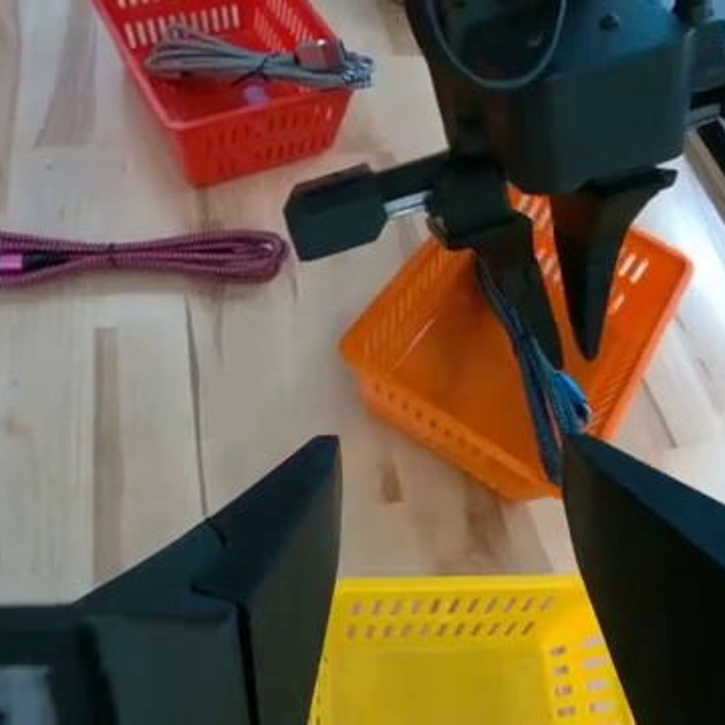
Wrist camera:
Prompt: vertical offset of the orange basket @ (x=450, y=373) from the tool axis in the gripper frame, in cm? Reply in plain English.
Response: Shift 6.8 centimeters down.

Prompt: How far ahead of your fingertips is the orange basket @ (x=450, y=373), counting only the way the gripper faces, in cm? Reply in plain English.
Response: About 21.5 centimeters, forward only.

